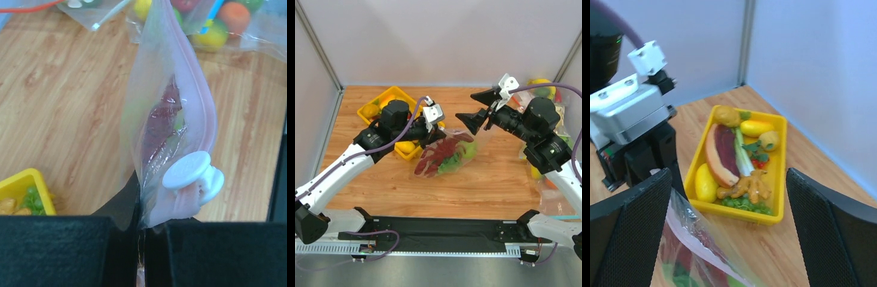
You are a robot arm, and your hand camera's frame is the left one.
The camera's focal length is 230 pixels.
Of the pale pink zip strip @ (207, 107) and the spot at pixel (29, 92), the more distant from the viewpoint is the spot at pixel (29, 92).
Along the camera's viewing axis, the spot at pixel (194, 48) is fifty-three centimetres out.
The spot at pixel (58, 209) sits forty-two centimetres from the camera.
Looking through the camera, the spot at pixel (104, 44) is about fifty-six centimetres away.
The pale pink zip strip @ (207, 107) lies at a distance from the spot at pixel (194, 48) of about forty-seven centimetres.
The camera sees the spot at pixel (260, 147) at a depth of forty-five centimetres.
